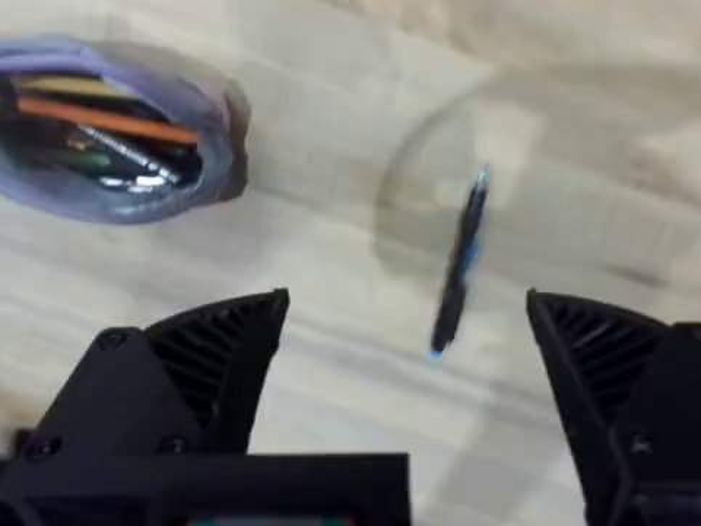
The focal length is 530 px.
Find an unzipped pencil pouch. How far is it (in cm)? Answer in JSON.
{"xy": [75, 132], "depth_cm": 35.0}
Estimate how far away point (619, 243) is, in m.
0.369
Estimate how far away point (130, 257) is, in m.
0.411
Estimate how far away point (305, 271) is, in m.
0.399
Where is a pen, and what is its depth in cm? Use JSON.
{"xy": [457, 263], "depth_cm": 37.9}
